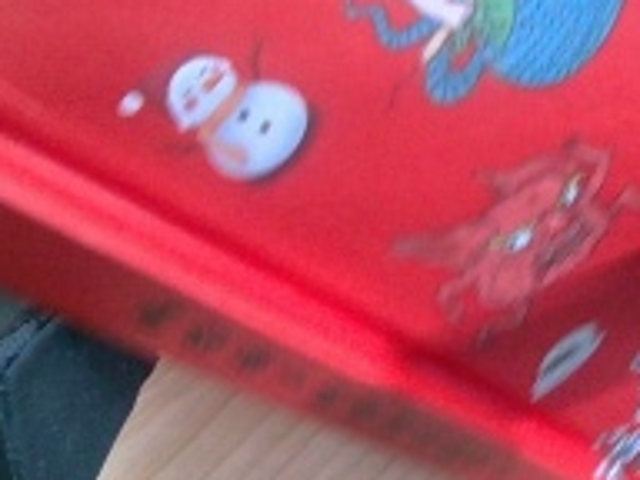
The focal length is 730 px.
Camera distance of the book at (335, 75)? Give it in centimetres. It's about 9.1 centimeters away.
Looking at this photo, is the surface at (75, 65) or the surface at (515, 381) farther from where the picture was taken? The farther one is the surface at (515, 381).
Need depth of the surface at (1, 95) from the camera. Give it in centimetres. The surface at (1, 95) sits about 8.6 centimeters away.
